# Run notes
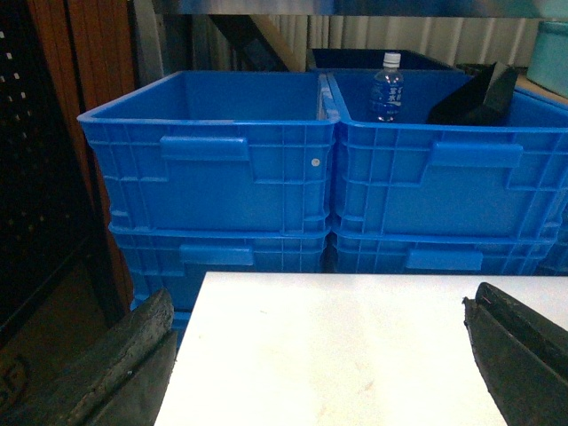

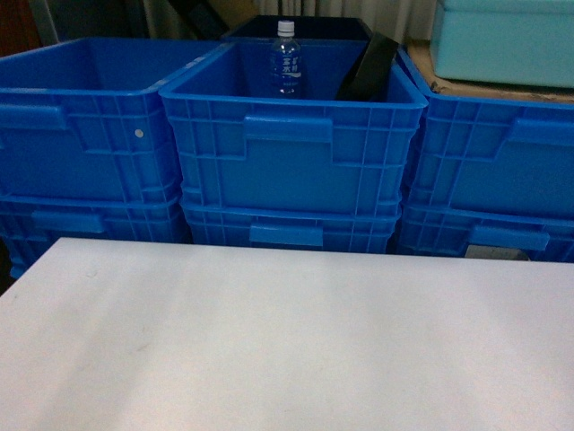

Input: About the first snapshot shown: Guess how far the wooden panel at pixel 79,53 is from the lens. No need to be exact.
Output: 76 cm.
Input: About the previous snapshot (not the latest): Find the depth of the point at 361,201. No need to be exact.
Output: 47 cm.
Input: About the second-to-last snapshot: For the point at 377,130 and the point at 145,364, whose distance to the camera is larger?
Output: The point at 377,130.
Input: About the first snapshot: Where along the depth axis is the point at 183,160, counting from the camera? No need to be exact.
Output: 43 cm.
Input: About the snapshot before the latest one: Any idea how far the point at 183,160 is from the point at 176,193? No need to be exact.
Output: 5 cm.
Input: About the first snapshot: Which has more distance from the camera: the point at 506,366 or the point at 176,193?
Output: The point at 176,193.
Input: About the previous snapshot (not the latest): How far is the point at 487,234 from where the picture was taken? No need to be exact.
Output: 49 cm.
